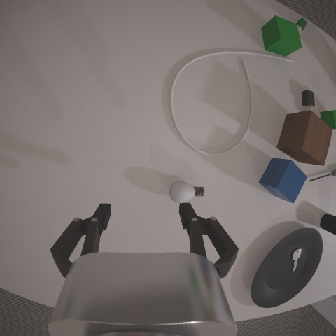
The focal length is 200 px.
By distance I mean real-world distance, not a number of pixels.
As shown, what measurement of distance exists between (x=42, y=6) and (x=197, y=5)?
0.735 ft

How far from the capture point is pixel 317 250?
274mm

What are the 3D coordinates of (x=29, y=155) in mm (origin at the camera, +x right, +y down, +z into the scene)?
(-170, -16, 207)

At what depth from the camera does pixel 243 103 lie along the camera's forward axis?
0.779ft

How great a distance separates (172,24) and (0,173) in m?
0.302

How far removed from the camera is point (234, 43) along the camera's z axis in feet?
0.748

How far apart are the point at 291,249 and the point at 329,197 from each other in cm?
12.0

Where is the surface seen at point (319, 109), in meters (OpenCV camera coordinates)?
(0.252, -0.095, 0.258)

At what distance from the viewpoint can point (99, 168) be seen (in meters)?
0.221

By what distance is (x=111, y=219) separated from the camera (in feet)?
0.753

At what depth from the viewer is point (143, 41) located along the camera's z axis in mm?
212

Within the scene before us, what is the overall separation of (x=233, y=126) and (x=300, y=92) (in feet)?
0.455

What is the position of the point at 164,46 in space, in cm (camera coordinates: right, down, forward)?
(-0.2, -14.9, 21.6)

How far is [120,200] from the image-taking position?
0.228m

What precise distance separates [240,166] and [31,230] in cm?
28.9

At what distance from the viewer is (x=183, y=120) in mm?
229

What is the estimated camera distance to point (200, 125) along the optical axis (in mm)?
232
